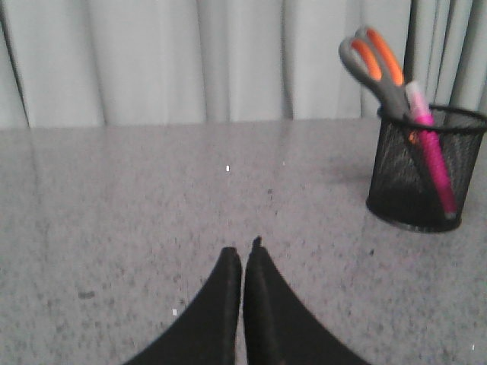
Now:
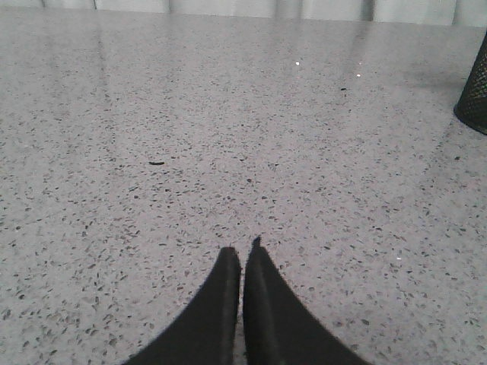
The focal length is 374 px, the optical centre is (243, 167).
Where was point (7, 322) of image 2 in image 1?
out of view
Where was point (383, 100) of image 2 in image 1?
[305, 199]
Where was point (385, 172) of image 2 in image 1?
[310, 275]
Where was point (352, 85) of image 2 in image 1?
[277, 186]
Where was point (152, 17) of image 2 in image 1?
[87, 132]
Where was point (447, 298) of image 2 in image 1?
out of view
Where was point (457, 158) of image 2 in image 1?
[372, 252]
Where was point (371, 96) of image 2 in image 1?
[295, 195]
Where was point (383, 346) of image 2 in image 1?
out of view
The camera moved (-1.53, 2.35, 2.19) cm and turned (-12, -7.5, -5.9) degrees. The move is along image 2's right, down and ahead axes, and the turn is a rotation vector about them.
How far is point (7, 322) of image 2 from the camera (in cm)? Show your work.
In image 1: out of view, so can't triangulate
Depth by eye ≈ 14.5 cm
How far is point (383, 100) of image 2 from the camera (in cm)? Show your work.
In image 1: (305, 199)
Lens distortion: small
Corrected for the turn = (305, 199) rotated by (12, 7.5, 5.9) degrees = (357, 129)
Parallax in y = 129 - 100 = 29 px
Pixels from centre = 129 - 167 = -38 px
Depth = (focal length × move down - pixels from centre × move ahead) / parallax = (374 × 2.35 - (-38) × 2.19) / 29 = (878.9 - (-83.22)) / 29 = 962.12 / 29 = 33.2 cm
